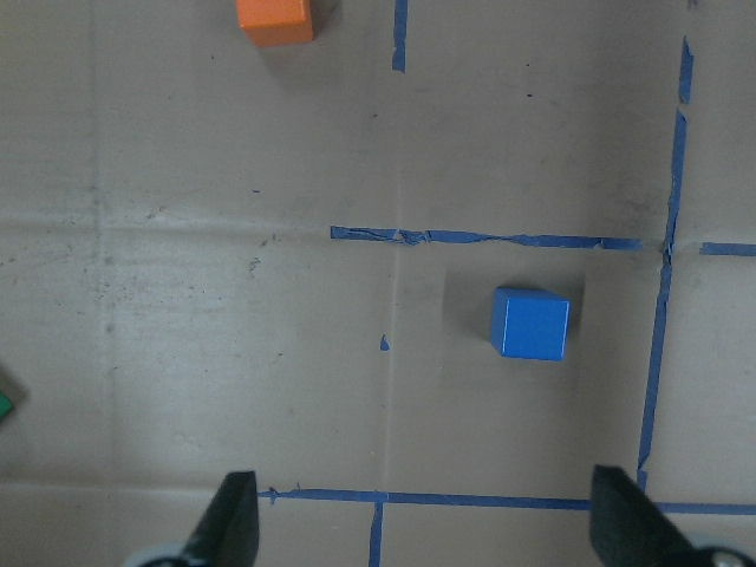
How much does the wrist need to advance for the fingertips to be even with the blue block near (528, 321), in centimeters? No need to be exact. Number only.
27
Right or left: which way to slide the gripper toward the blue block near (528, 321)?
right
